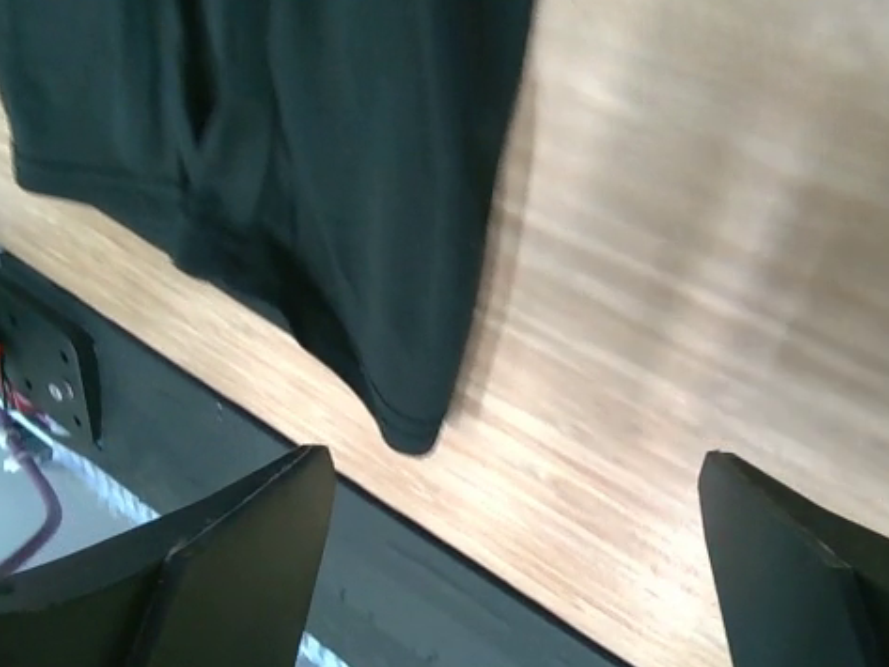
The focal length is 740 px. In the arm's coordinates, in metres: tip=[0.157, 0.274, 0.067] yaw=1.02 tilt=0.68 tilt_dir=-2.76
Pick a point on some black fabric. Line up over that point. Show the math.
Black fabric: pixel (282, 100)
Spot straight below the gripper: (627, 367)
Offset right in the image: about -0.104 m
Offset up in the image: about 0.058 m
Image right, in the arm's axes = (cos(yaw), sin(yaw)) = (cos(1.02), sin(1.02)) = (0.523, 0.852)
Image up, in the arm's axes = (-sin(yaw), cos(yaw)) = (-0.852, 0.523)
Move = offset right * image right + offset up * image up = -0.104 * (0.523, 0.852) + 0.058 * (-0.852, 0.523) = (-0.104, -0.058) m
Target = tip + move = (0.157, 0.274) + (-0.104, -0.058) = (0.053, 0.216) m
Length of the move = sqrt((-0.104)^2 + (-0.058)^2) = 0.119 m
Already lined up (within 0.02 m)? 0.119 >= 0.02, so no
